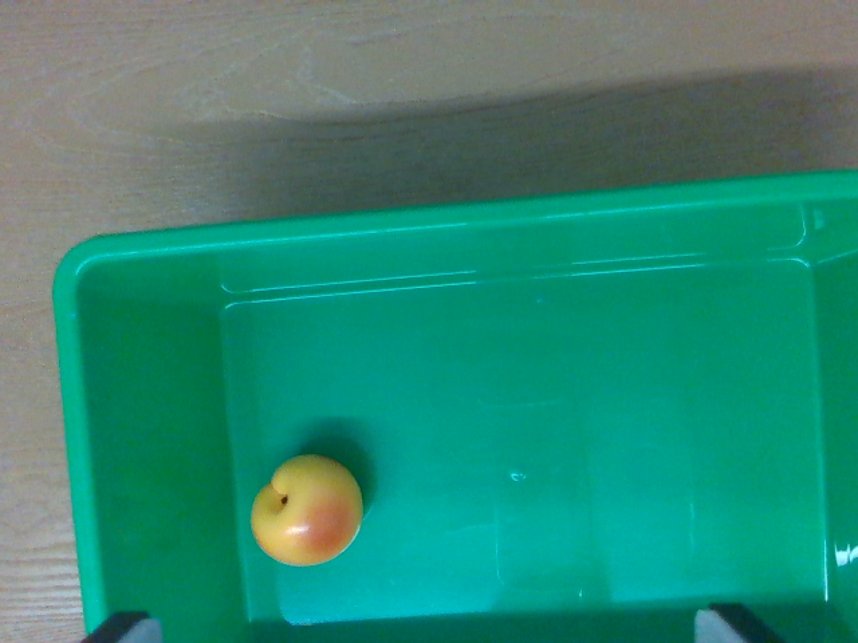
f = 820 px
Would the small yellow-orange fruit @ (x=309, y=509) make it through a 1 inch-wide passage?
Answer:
no
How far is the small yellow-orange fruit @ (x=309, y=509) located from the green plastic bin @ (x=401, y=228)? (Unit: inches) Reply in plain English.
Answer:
Around 6.8 inches.
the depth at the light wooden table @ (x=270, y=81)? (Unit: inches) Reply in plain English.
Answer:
I'd say 19.0 inches.
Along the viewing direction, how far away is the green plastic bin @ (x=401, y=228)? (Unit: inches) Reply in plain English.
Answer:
I'd estimate 13.9 inches.
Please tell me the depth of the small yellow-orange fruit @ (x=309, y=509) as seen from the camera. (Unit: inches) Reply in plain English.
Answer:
The camera is 17.3 inches from the small yellow-orange fruit @ (x=309, y=509).
